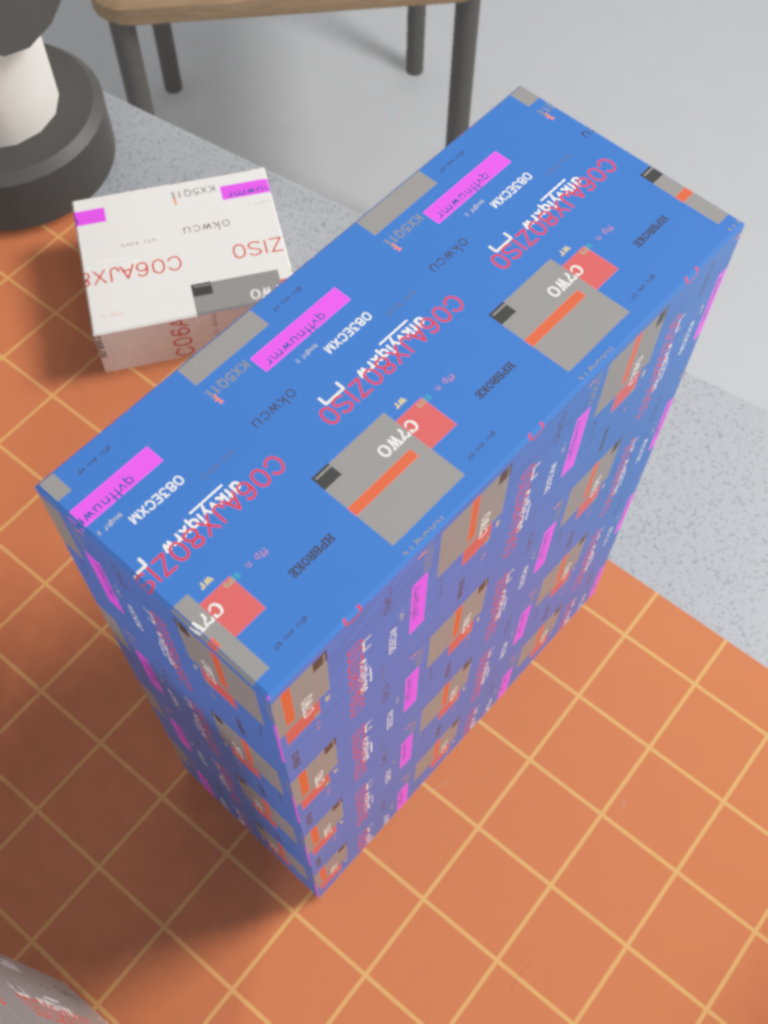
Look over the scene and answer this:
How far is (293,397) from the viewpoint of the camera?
0.786 feet

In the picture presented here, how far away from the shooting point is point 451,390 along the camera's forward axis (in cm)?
24.1

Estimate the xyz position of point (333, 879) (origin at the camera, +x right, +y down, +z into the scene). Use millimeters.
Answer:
(-17, 126, 392)

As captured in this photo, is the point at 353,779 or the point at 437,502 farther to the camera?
the point at 353,779

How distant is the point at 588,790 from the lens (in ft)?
1.352

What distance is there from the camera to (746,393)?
1.528 meters

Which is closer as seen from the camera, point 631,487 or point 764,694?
point 631,487

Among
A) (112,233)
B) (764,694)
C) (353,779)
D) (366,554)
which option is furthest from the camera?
(112,233)

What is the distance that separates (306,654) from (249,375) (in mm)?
64

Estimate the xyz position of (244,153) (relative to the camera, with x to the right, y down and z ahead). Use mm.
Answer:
(-211, -541, 1728)

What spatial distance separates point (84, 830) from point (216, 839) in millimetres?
47

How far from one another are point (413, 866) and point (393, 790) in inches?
1.65

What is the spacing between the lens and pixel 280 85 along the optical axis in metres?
1.796

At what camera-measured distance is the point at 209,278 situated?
1.595 feet

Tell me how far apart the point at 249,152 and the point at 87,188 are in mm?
1260

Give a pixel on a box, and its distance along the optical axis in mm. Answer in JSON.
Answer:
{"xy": [177, 264], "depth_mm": 490}

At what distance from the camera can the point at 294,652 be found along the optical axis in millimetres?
213

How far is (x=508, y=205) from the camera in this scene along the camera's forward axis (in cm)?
26.5
